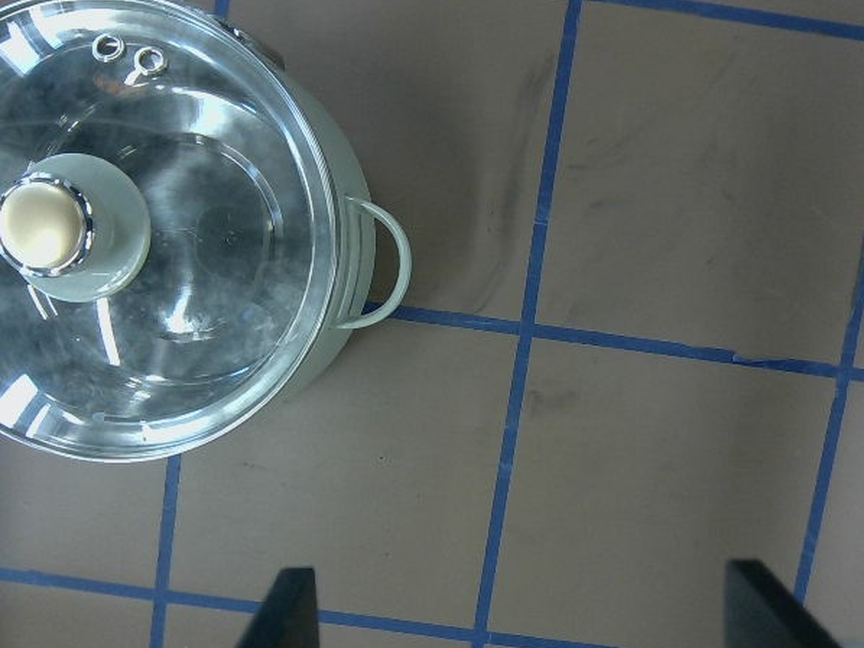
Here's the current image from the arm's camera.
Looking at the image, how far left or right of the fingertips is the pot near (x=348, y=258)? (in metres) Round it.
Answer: For the pot near (x=348, y=258): 0.08 metres left.
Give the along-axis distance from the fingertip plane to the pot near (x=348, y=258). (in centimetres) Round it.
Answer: 21 centimetres in the pointing direction.
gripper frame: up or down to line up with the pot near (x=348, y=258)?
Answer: Shift up.
